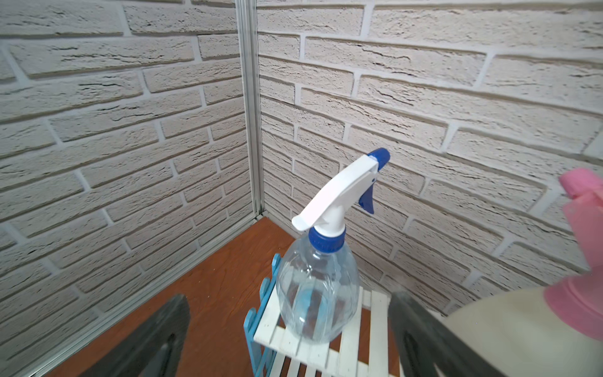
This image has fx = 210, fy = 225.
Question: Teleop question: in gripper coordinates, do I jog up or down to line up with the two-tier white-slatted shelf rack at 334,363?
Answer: down

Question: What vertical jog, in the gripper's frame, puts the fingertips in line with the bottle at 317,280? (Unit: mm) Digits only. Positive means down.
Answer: 71

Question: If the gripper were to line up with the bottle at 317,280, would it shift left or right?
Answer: right

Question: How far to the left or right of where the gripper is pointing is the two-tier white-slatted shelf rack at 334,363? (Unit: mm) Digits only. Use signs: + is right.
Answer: 45

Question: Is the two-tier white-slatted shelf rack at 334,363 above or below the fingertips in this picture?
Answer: below

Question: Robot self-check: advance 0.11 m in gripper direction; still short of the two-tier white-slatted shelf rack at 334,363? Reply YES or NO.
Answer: NO

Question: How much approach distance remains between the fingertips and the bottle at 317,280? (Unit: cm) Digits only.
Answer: 7

